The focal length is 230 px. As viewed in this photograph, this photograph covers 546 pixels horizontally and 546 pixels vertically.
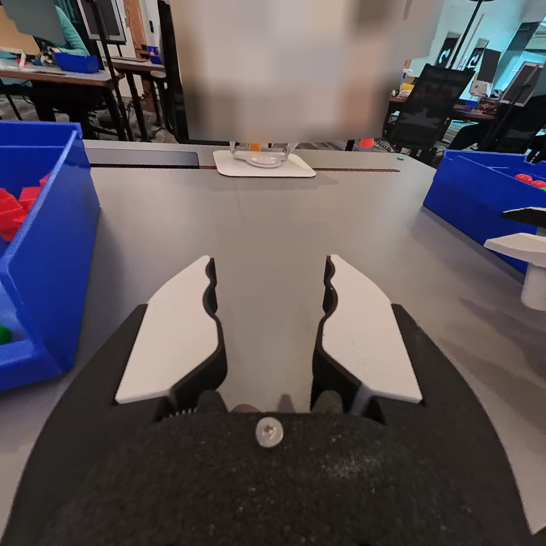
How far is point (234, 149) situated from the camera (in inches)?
20.89

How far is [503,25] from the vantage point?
490.6 cm

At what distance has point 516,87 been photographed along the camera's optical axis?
2.175 m

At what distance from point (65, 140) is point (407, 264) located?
470 millimetres

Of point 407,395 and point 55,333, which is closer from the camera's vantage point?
point 407,395

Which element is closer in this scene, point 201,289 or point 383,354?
point 383,354

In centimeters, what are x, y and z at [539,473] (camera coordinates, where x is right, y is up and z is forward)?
(18.1, -13.6, 15.6)

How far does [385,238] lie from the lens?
0.364 m

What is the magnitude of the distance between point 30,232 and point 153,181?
1.109 ft

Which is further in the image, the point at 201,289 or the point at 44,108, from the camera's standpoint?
the point at 44,108

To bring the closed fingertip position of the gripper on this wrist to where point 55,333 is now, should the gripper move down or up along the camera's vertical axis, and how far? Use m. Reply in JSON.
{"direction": "down", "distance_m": 0.048}

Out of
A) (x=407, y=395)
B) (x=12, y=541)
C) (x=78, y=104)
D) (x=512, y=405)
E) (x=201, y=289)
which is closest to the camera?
(x=12, y=541)

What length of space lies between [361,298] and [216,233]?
26.5 centimetres

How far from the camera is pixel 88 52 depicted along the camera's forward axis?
2111 mm

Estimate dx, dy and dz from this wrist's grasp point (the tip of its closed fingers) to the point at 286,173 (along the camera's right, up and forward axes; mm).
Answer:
(32, 217, 375)

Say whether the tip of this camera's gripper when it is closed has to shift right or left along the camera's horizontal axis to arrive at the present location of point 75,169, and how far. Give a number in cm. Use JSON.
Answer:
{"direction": "left", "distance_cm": 20.2}

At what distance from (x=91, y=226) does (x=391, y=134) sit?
302.5 cm

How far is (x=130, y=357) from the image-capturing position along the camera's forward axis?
0.069 m

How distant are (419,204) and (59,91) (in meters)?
2.659

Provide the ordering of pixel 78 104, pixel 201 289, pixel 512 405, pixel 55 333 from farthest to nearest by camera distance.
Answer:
pixel 78 104, pixel 512 405, pixel 55 333, pixel 201 289

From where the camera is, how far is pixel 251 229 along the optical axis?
13.37 inches

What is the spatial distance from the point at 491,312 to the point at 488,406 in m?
0.130

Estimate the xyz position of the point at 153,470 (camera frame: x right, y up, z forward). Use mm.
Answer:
(-23, -38, 44)

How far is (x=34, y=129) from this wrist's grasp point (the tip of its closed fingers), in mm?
343

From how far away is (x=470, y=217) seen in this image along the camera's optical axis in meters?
0.389

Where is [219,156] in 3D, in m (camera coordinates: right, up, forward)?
(-0.128, 0.279, 0.550)

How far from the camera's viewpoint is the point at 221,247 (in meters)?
0.301
